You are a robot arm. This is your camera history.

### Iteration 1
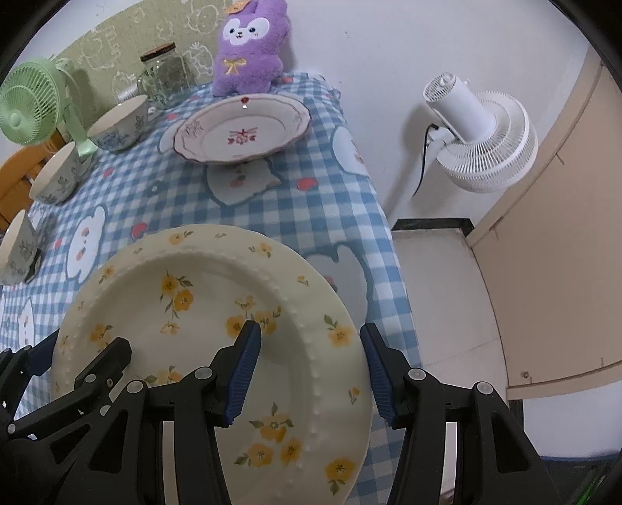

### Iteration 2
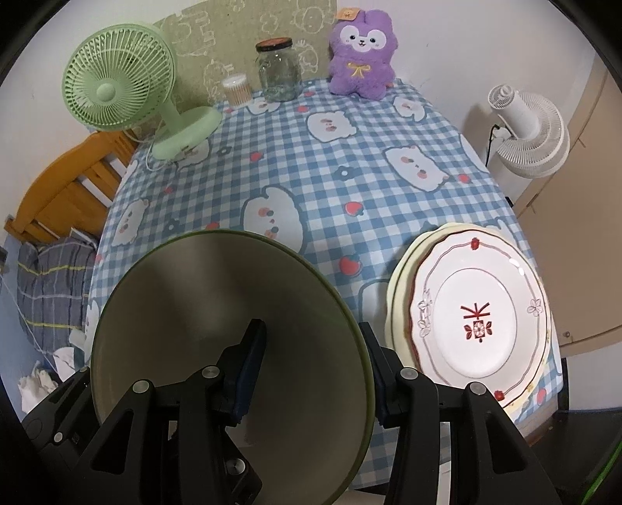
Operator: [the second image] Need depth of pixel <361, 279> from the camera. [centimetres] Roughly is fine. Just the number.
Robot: 25
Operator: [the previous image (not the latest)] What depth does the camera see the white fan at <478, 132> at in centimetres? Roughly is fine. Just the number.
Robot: 35
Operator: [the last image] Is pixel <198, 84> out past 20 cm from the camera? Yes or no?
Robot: Yes
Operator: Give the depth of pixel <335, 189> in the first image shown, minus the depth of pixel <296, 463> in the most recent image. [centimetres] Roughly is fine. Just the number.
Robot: 16
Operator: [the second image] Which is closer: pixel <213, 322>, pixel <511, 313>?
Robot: pixel <213, 322>
